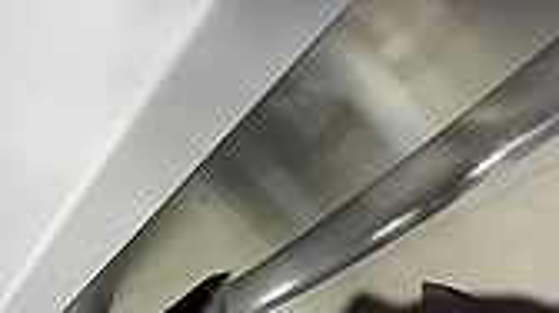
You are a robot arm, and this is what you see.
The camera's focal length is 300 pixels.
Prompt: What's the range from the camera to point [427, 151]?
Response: About 128mm.

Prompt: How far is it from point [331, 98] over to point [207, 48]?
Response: About 48mm.

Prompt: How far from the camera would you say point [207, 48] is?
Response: About 84mm.

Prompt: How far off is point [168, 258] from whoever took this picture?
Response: About 170mm.

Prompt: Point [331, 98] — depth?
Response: About 110mm.

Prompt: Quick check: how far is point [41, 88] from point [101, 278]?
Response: About 121mm.

